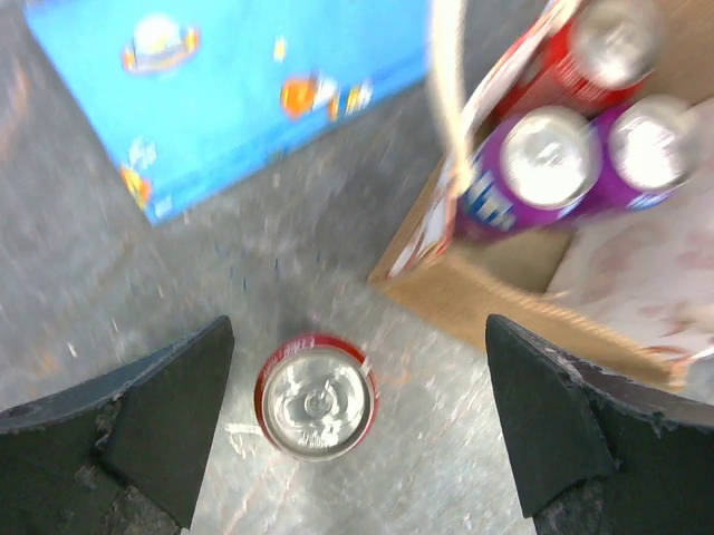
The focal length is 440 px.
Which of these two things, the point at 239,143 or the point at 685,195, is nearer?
the point at 685,195

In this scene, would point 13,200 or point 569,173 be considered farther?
point 13,200

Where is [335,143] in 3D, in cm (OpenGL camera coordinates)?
(-2.3, 9.8, -34.5)

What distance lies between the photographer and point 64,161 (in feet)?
1.050

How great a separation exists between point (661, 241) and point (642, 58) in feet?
0.383

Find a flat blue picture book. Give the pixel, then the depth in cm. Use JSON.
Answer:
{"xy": [245, 89], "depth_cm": 33.1}

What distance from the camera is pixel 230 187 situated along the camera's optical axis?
0.332m

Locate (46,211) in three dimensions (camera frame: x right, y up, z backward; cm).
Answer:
(-23.2, 4.1, -31.5)

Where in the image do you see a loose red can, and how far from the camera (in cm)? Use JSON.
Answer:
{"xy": [318, 401], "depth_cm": 21.3}

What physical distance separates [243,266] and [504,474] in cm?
25.5

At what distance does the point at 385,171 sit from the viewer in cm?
34.8

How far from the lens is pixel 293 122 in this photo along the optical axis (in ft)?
1.093

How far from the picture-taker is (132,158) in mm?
309

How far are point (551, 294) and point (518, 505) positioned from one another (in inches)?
6.49

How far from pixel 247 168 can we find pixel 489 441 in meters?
0.279

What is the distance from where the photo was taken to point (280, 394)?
0.211 meters

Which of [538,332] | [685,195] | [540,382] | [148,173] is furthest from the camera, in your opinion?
[148,173]

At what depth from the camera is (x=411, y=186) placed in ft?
1.145

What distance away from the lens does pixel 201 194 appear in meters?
0.324
